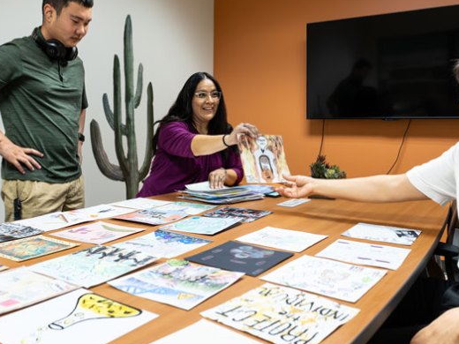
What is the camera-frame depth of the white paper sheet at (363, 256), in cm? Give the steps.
Edges: (323, 248), (404, 261)
True span across the line of sight ≈ 21.7 cm
Span in pixels = √((404 − 323)² + (261 − 248)²) = 82 px
Focal length ≈ 410 px
Depth = focal length × true span / span in pixels = 410 × 21.7 / 82 = 108.5 cm
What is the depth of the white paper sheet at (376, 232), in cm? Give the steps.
Edges: (346, 230), (417, 239)
True span across the line of sight ≈ 22.5 cm
Span in pixels = √((417 − 346)² + (239 − 230)²) = 72 px
Depth = focal length × true span / span in pixels = 410 × 22.5 / 72 = 128.1 cm
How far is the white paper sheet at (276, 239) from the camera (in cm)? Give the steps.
Edges: (236, 240), (327, 236)
True span across the line of sight ≈ 27.2 cm
Span in pixels = √((327 − 236)² + (240 − 236)²) = 91 px
Depth = focal length × true span / span in pixels = 410 × 27.2 / 91 = 122.5 cm
